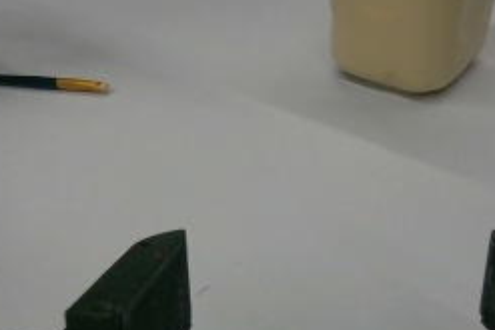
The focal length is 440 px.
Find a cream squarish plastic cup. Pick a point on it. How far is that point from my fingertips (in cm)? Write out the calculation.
Where the fingertips would meet: at (332, 254), depth ≈ 11.2 cm
Cream squarish plastic cup: at (409, 35), depth ≈ 24.0 cm
Ahead = object depth - fingertip depth = 24.0 - 11.2 = 12.8 cm
Right of the fingertips ≈ 5.3 cm
Down from the fingertips ≈ -11.4 cm
Straight-line distance = sqrt(ahead^2 + right^2 + down^2) = sqrt(12.8^2 + 5.3^2 + (-11.4)^2) = 17.9 cm
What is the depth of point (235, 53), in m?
0.335
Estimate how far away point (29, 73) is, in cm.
33.5
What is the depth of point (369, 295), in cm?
17.4
